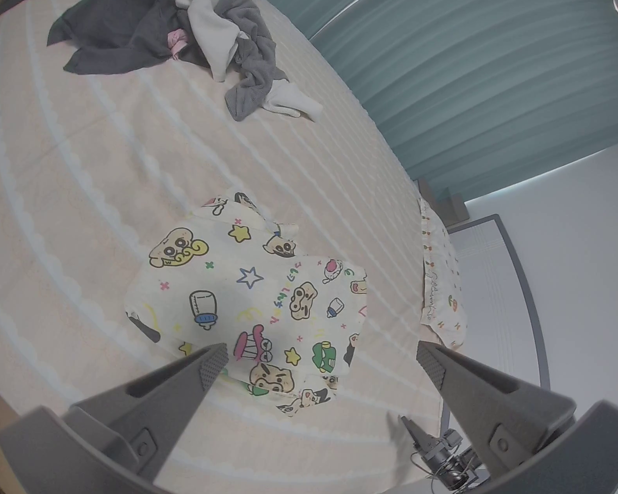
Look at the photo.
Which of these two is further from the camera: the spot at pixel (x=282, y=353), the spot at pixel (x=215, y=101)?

spot at pixel (x=215, y=101)

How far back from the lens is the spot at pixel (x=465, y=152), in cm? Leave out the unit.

112.8

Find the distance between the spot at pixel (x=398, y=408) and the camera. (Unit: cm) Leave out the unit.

39.0

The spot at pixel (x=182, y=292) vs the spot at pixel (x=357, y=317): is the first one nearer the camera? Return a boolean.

true

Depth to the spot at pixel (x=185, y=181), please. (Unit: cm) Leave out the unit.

22.6

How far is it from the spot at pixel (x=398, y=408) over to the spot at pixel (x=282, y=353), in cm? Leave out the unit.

41.9

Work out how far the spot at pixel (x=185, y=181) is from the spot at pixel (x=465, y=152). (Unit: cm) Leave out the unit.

167.4

